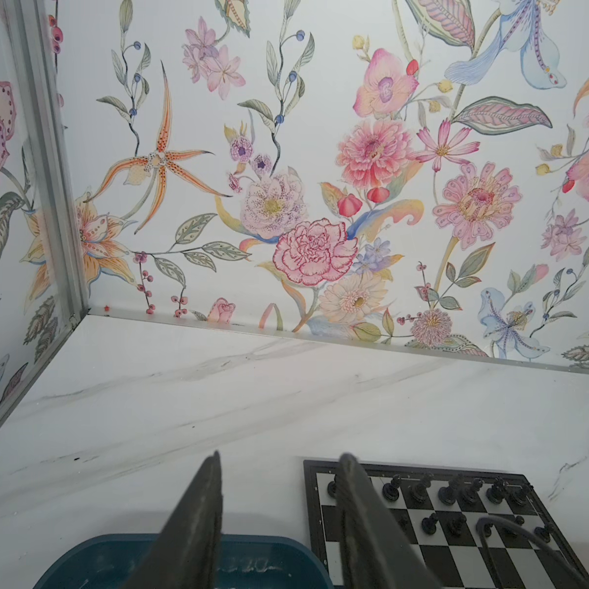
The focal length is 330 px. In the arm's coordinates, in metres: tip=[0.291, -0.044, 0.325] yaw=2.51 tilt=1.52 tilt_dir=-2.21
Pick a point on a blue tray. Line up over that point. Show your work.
Blue tray: pixel (260, 561)
Where the gripper would land: below the image
Offset right in the image: about 0.030 m
Offset up in the image: about 0.096 m
Image right, in the arm's axes = (cos(yaw), sin(yaw)) = (cos(2.51), sin(2.51)) = (-0.807, 0.590)
Image up, in the arm's axes = (-sin(yaw), cos(yaw)) = (-0.590, -0.807)
Move = offset right * image right + offset up * image up = 0.030 * (-0.807, 0.590) + 0.096 * (-0.590, -0.807) = (-0.081, -0.060) m
Goal = tip + move = (0.291, -0.044) + (-0.081, -0.060) = (0.210, -0.104) m
Length of the move = sqrt((-0.081)^2 + (-0.060)^2) = 0.101 m
Lined up to begin with (within 0.02 m)? 0.101 >= 0.02, so no
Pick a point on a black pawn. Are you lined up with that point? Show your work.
Black pawn: pixel (391, 487)
Where the gripper would land: below the image
Offset right in the image: about 0.188 m
Offset up in the image: about 0.181 m
Image right, in the arm's axes = (cos(yaw), sin(yaw)) = (cos(2.51), sin(2.51)) = (-0.807, 0.590)
Image up, in the arm's axes = (-sin(yaw), cos(yaw)) = (-0.590, -0.807)
Move = offset right * image right + offset up * image up = 0.188 * (-0.807, 0.590) + 0.181 * (-0.590, -0.807) = (-0.259, -0.035) m
Goal = tip + move = (0.291, -0.044) + (-0.259, -0.035) = (0.032, -0.079) m
Length of the move = sqrt((-0.259)^2 + (-0.035)^2) = 0.261 m
Lined up (within 0.02 m)? 0.261 >= 0.02, so no
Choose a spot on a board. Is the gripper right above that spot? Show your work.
Board: pixel (457, 559)
Where the gripper would land: below the image
Offset right in the image: about 0.248 m
Offset up in the image: about 0.118 m
Image right, in the arm's axes = (cos(yaw), sin(yaw)) = (cos(2.51), sin(2.51)) = (-0.807, 0.590)
Image up, in the arm's axes = (-sin(yaw), cos(yaw)) = (-0.590, -0.807)
Move = offset right * image right + offset up * image up = 0.248 * (-0.807, 0.590) + 0.118 * (-0.590, -0.807) = (-0.270, 0.051) m
Goal = tip + move = (0.291, -0.044) + (-0.270, 0.051) = (0.021, 0.007) m
Length of the move = sqrt((-0.270)^2 + 0.051^2) = 0.275 m
Lined up (within 0.02 m)? 0.275 >= 0.02, so no
